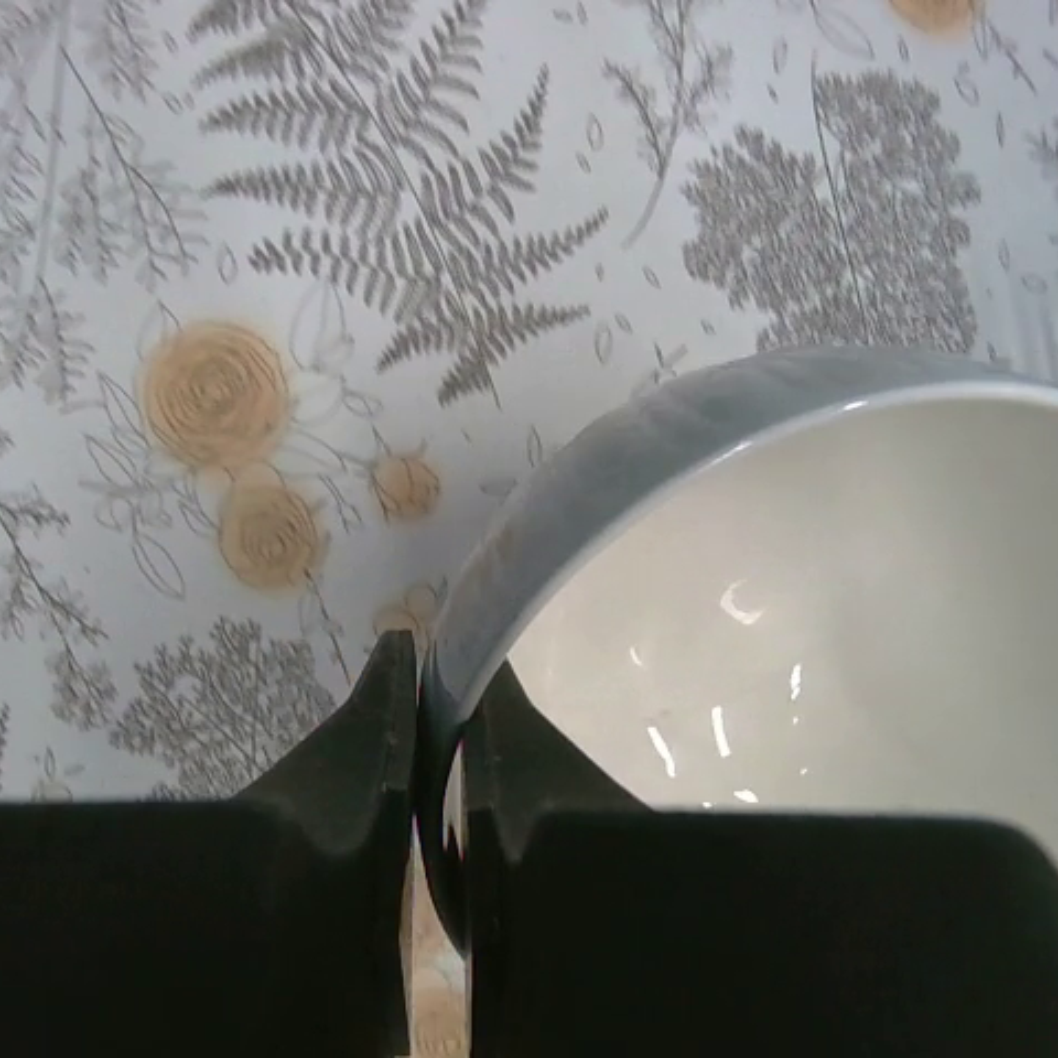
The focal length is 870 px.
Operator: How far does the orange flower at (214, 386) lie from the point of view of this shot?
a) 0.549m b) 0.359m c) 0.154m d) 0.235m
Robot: d
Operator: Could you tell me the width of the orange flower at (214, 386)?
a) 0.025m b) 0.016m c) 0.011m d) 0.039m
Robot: d
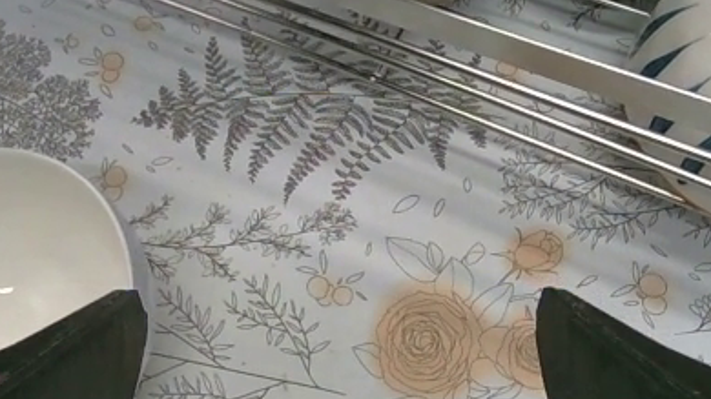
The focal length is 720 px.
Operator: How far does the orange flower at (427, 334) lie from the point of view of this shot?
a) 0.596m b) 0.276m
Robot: b
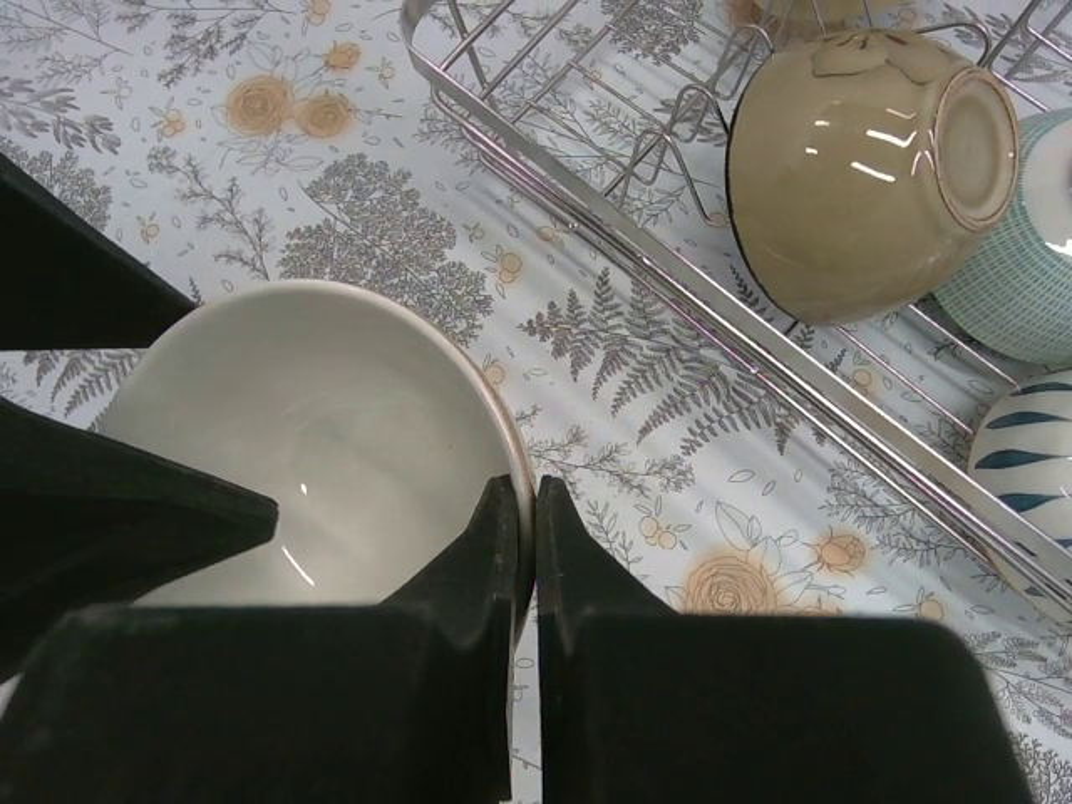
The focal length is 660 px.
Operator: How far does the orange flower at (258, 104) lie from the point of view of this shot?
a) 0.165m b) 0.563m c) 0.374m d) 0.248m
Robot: c
